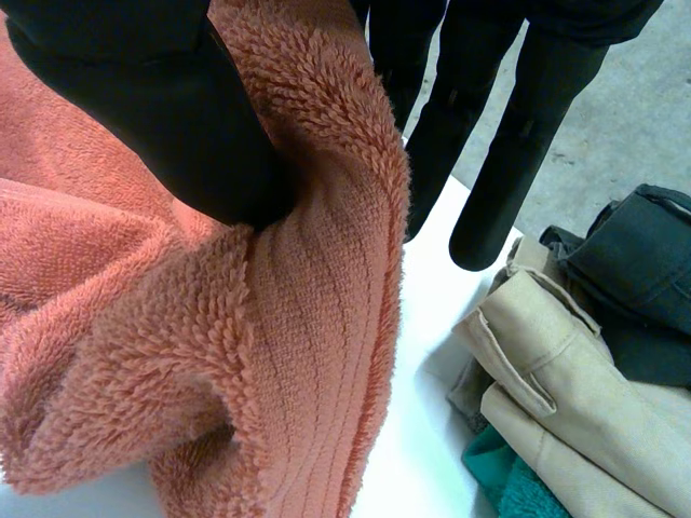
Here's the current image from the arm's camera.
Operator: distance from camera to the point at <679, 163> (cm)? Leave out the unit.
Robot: 52.4
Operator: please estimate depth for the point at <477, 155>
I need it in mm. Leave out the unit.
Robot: 631
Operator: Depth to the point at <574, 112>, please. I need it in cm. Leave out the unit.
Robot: 54.8
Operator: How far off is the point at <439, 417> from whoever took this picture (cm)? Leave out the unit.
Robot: 25.9
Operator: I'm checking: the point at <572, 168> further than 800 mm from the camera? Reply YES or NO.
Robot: NO
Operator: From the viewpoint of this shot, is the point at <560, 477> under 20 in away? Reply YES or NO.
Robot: YES
